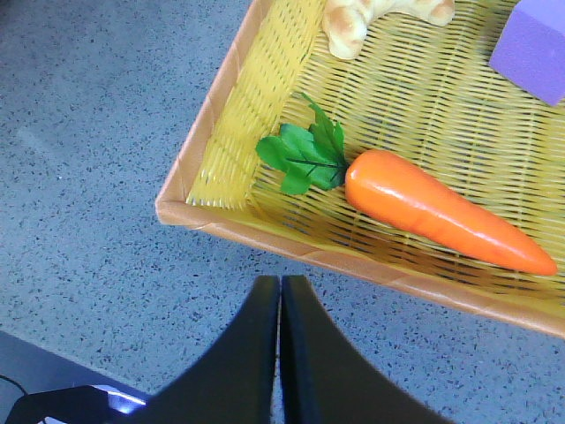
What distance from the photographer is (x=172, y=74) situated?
353 mm

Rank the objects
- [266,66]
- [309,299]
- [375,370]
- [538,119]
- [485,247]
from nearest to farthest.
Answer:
[375,370]
[309,299]
[485,247]
[266,66]
[538,119]

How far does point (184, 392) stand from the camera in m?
0.06

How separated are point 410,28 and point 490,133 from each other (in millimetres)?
110

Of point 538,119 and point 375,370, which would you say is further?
point 538,119

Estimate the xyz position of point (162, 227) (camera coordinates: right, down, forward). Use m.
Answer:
(-0.081, 0.018, 0.304)

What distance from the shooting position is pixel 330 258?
0.696ft

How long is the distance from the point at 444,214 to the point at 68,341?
0.24 meters

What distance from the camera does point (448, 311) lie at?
0.907ft

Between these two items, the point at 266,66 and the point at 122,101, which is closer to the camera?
the point at 266,66

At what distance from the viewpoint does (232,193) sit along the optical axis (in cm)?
27.2

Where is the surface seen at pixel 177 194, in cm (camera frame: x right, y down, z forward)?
(-5.4, -0.4, 22.8)

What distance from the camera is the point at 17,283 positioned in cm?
28.8

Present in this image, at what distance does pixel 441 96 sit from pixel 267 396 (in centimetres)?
31.9

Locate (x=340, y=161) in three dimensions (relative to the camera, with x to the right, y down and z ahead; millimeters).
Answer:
(40, -27, 286)

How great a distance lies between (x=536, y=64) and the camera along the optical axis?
31.3cm

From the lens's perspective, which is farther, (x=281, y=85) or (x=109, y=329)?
(x=281, y=85)

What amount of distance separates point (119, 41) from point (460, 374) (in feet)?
1.16

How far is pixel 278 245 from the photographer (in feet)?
0.70

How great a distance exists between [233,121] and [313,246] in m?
0.10

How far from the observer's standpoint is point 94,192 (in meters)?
0.31

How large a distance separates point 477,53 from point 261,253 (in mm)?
236

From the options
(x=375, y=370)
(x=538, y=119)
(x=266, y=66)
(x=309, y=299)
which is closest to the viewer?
(x=375, y=370)
